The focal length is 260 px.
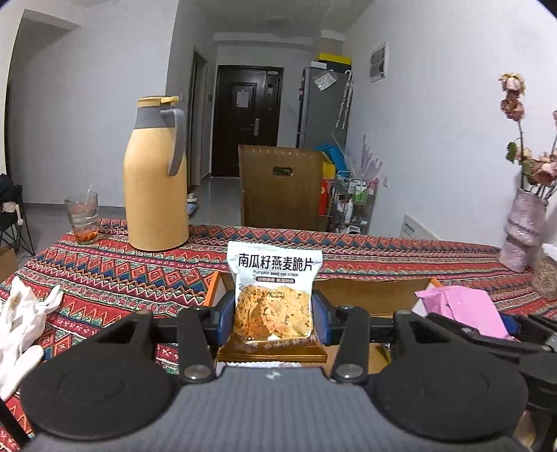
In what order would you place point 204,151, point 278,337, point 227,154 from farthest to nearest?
point 227,154 > point 204,151 > point 278,337

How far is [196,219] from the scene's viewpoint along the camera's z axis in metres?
2.693

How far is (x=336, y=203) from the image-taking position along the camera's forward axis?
2.128m

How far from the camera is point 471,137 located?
0.870 m

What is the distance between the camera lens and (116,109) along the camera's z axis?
215.3 cm

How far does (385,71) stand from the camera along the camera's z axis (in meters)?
1.678

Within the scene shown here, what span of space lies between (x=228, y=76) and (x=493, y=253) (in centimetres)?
466.5

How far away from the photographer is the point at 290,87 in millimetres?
4083

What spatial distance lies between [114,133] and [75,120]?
62.4cm

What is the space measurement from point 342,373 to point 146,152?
480 mm

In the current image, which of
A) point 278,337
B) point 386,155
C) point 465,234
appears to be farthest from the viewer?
point 386,155

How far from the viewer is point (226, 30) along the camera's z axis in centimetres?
332.9

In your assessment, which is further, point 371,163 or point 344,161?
point 344,161

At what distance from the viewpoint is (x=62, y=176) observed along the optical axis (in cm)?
236.6

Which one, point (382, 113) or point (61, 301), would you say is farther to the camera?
point (382, 113)

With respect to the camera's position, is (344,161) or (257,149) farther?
(344,161)

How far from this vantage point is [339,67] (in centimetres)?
254.2

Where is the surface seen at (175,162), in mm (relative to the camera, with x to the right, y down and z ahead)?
(-178, -125, 434)

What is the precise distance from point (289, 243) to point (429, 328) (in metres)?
0.500

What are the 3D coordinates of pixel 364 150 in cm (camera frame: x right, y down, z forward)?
(84.0, -76.8, 225.4)

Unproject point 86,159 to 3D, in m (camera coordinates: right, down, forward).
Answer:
(-2.152, -0.841, 2.329)

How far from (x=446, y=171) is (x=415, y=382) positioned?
1.379 metres

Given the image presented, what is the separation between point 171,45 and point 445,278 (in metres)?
2.841
